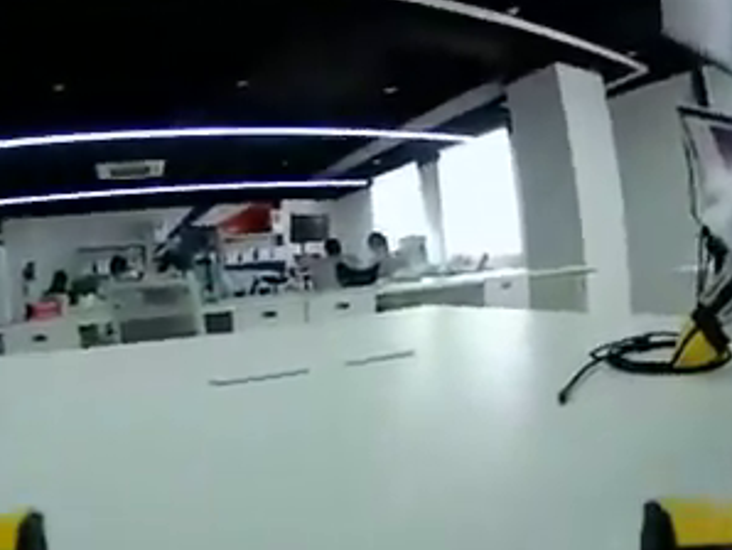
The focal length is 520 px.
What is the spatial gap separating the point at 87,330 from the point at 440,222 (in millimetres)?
4598

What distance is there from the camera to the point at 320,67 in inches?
169.27

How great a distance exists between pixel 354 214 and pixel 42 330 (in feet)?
15.56

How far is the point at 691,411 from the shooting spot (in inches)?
13.27

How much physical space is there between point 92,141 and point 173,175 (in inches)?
49.91

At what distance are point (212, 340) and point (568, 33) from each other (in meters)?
4.17

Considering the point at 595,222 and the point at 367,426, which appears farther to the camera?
the point at 595,222

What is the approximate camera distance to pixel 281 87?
4.57m

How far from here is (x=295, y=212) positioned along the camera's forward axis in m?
6.46

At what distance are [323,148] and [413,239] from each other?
158.0 cm

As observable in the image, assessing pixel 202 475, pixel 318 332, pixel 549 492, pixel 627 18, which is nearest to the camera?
pixel 549 492

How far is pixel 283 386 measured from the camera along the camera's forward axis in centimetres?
59.6

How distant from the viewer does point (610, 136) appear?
14.797 feet

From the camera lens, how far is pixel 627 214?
4970 mm

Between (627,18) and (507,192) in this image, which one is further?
(507,192)

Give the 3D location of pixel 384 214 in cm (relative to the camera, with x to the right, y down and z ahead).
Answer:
(23.5, -76.1, 652.1)

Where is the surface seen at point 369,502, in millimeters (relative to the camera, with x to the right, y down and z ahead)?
(3, 130, 276)

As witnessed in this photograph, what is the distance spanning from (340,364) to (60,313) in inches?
112.21

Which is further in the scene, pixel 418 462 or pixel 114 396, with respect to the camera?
pixel 114 396

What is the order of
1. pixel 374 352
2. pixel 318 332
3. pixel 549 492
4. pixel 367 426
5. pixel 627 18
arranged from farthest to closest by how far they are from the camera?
pixel 627 18 > pixel 318 332 > pixel 374 352 > pixel 367 426 > pixel 549 492

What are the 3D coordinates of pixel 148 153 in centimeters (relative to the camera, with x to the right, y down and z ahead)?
(-248.8, -140.6, 546.0)

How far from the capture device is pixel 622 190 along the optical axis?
5.00 m

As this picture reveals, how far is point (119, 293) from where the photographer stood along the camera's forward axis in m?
2.19
